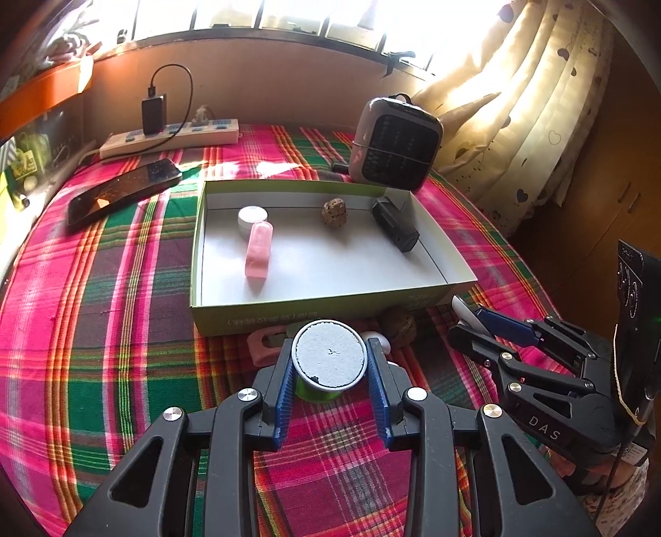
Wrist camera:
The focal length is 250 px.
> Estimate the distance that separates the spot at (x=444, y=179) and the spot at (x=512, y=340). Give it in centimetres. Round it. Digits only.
45
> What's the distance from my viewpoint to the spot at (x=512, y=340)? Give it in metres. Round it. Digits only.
0.15
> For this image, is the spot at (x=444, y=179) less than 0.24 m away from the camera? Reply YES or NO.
NO
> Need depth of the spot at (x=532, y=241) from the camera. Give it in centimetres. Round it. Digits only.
77
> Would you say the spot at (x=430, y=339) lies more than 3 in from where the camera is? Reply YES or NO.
YES
